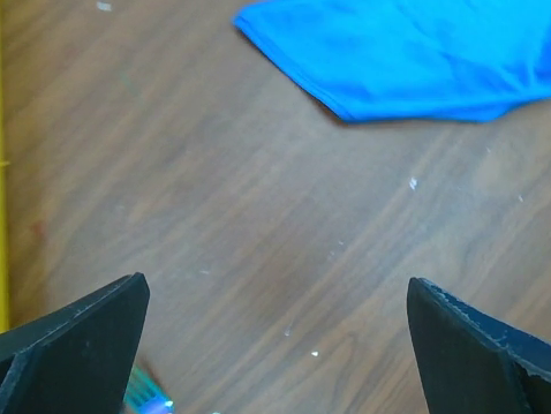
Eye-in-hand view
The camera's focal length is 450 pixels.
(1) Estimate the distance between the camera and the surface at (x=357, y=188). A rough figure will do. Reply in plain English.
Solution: Its depth is about 346 mm.
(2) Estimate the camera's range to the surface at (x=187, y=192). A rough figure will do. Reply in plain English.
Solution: About 343 mm from the camera.
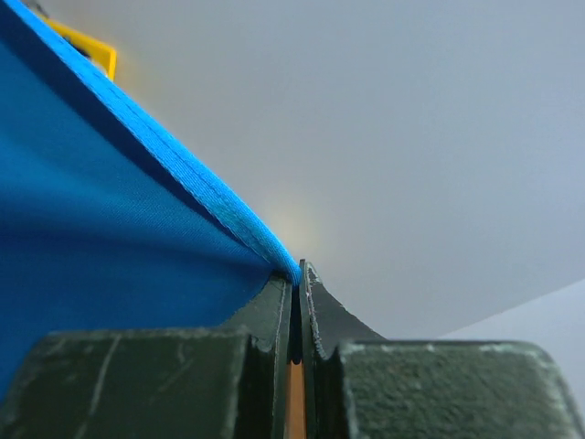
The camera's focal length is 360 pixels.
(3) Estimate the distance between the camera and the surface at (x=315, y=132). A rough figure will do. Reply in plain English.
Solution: Its depth is about 682 mm.
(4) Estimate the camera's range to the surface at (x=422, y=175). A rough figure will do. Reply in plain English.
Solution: About 633 mm from the camera.
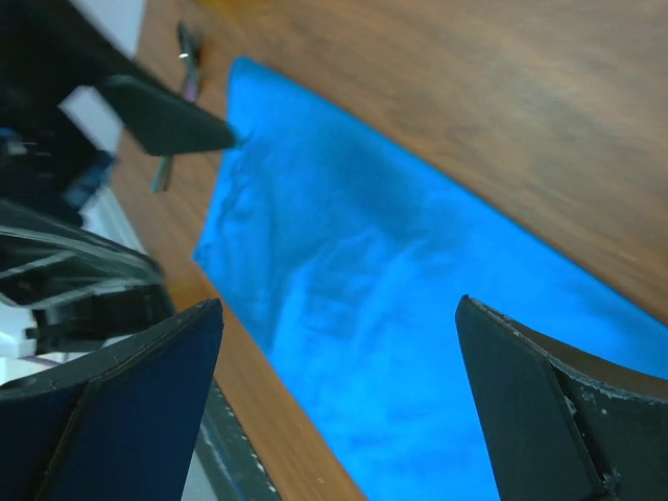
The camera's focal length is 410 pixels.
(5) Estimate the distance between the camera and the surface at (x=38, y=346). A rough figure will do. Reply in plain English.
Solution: Its depth is about 454 mm.
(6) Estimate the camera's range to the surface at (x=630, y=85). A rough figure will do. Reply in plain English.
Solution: About 187 mm from the camera.
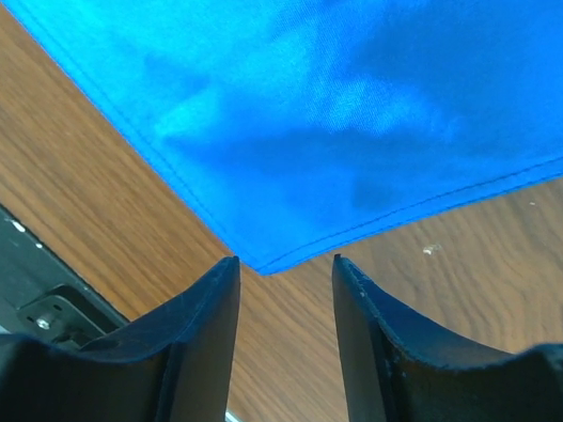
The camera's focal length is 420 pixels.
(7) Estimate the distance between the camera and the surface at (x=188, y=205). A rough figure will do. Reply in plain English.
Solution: Its depth is about 188 mm.
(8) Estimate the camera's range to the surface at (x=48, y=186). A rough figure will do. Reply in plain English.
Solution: About 222 mm from the camera.
